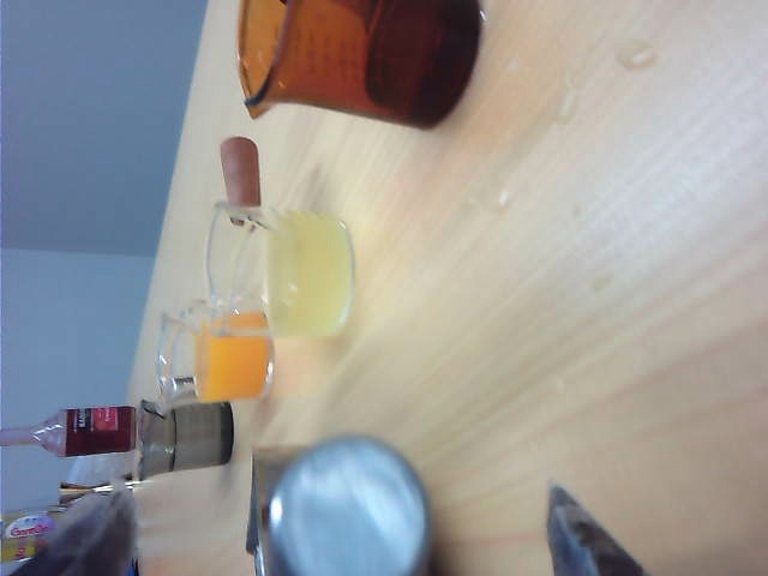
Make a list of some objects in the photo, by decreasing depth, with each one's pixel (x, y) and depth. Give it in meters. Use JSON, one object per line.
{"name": "red liquid bottle", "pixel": [101, 430], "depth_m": 1.057}
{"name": "grey glass cup", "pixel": [197, 436], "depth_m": 0.407}
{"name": "glass of orange liquid", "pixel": [208, 353], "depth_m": 0.326}
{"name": "brown wooden handle", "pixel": [239, 156], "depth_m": 0.273}
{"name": "glass of yellow liquid", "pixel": [298, 267], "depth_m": 0.237}
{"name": "glass of orange liquid", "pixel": [411, 63], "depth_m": 0.165}

